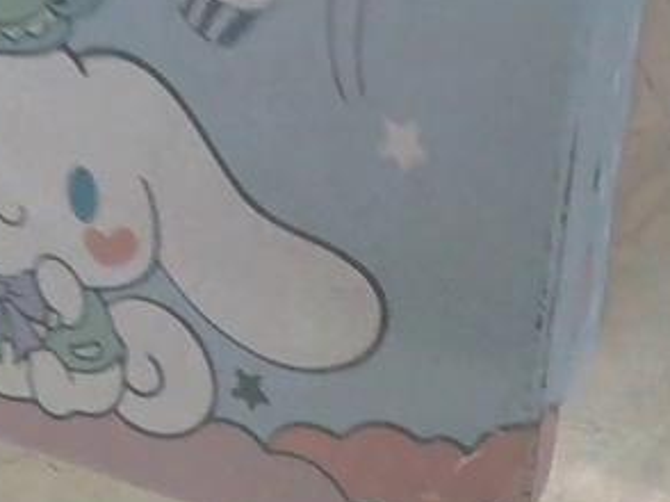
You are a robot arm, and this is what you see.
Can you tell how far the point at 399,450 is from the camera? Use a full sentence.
Along the camera's viewing axis, the point at 399,450 is 12 centimeters out.
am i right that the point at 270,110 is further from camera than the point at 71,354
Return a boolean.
False
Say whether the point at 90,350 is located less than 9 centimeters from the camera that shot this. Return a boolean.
False
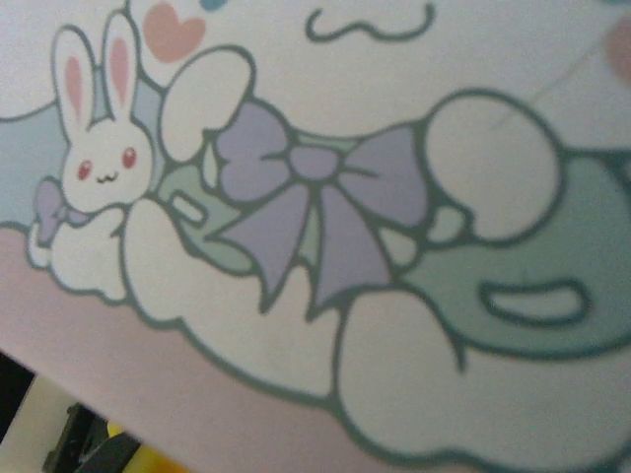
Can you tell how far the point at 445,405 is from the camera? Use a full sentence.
Along the camera's viewing axis, the point at 445,405 is 4 centimeters out.
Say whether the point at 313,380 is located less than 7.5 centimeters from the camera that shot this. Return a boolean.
True
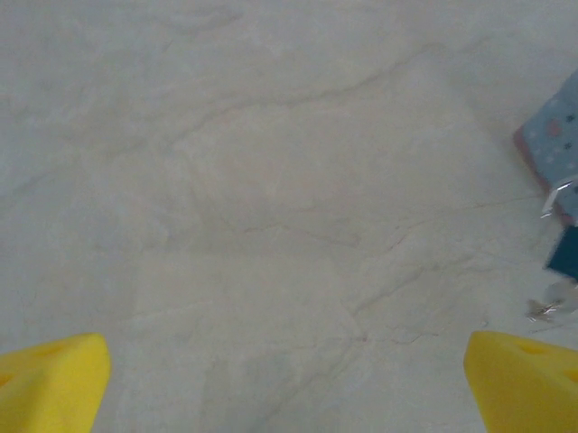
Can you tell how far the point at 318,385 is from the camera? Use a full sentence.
Along the camera's viewing axis, the point at 318,385 is 23 centimeters out.
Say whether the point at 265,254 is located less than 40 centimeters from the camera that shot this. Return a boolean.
True
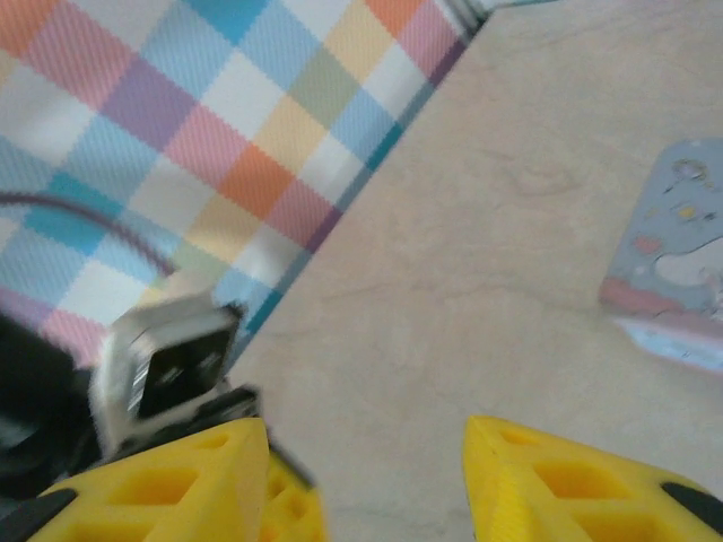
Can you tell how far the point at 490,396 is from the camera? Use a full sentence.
Along the camera's viewing axis, the point at 490,396 is 38 centimeters out.
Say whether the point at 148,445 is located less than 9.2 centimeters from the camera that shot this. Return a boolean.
False
